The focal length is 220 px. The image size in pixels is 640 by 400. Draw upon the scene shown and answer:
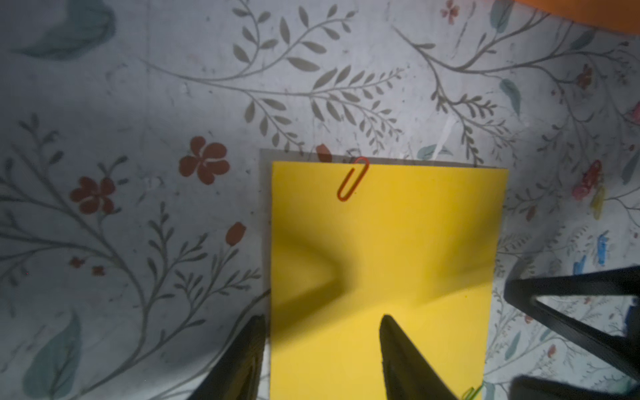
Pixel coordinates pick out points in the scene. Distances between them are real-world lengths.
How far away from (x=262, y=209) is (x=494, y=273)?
0.529ft

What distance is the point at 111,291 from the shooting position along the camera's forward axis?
0.268ft

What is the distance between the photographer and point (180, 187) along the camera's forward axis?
0.084 meters

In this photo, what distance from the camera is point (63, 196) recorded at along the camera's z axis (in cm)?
7.3

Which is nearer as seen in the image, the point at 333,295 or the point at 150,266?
the point at 150,266

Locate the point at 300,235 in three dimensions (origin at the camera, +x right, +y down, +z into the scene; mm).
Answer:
(-9, 15, 101)

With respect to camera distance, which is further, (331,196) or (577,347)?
(577,347)

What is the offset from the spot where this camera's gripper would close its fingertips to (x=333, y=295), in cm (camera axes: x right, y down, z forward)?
(0.7, -0.6, 1.6)

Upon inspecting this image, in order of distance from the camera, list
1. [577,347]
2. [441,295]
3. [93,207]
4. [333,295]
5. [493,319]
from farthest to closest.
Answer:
[577,347], [493,319], [441,295], [333,295], [93,207]

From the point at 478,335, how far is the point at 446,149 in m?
0.127

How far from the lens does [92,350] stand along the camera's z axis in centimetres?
8.2

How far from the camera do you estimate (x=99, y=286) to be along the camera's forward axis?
8.0cm

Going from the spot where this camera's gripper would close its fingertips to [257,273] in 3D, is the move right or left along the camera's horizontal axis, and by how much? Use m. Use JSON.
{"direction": "left", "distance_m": 0.027}

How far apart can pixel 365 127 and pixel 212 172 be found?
0.225ft

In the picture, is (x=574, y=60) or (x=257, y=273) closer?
(x=257, y=273)

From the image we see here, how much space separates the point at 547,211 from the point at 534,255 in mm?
32

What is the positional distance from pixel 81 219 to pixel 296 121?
0.268 feet

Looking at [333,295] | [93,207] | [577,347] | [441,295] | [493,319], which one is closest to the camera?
[93,207]

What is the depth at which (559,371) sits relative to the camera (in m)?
0.205

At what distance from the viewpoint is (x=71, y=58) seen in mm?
69

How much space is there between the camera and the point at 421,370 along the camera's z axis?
66 mm

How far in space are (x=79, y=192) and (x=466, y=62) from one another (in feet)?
0.578

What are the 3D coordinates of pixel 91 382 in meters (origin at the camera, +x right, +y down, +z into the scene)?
(-0.086, 0.064, 0.084)

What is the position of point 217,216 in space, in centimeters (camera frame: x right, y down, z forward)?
(-4.1, 0.6, 9.0)

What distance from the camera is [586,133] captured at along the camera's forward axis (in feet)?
0.537

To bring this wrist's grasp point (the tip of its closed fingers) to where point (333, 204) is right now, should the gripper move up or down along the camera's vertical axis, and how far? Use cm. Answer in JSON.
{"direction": "up", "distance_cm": 4.8}

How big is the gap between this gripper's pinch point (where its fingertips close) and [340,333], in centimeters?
2.7
